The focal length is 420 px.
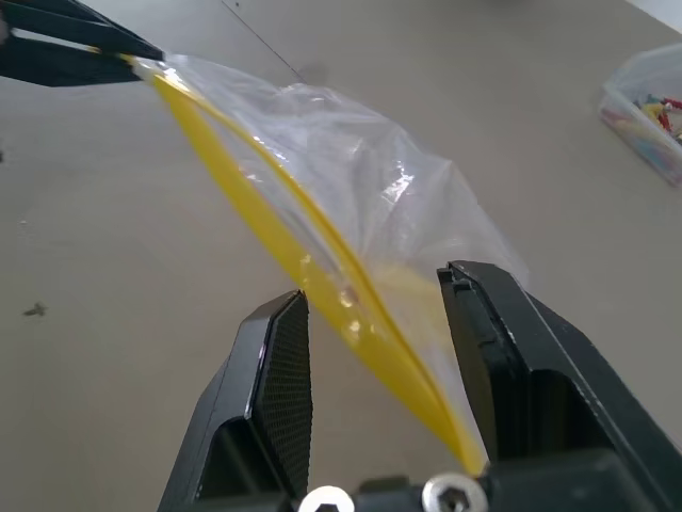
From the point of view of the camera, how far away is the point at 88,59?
0.170 m

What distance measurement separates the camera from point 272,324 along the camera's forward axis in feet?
0.262

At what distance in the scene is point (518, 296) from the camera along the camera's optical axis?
0.237 ft

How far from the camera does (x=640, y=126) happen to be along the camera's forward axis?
0.337 meters

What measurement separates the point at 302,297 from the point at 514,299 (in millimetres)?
48

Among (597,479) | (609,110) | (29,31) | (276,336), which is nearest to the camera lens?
(597,479)

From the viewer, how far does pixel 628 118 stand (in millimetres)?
342

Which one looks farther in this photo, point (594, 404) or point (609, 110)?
point (609, 110)

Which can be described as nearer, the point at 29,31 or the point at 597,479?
the point at 597,479

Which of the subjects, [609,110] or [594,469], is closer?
[594,469]

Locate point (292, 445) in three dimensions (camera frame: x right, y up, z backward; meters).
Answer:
(-0.008, -0.033, -0.073)

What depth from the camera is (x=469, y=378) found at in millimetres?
73

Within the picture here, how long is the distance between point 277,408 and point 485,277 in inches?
1.73

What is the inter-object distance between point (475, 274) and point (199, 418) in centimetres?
5.5

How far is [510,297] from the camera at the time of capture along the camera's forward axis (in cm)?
7.2

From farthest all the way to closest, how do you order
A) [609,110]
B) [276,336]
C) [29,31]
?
[609,110] > [29,31] > [276,336]

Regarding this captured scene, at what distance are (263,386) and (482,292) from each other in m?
0.041

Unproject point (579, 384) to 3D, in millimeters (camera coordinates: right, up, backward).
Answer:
(34, -18, -58)

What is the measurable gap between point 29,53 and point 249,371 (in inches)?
6.85

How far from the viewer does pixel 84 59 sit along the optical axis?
170 mm

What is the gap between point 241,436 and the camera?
6.3cm

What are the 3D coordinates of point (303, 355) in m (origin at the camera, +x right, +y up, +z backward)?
(-0.007, -0.021, -0.090)
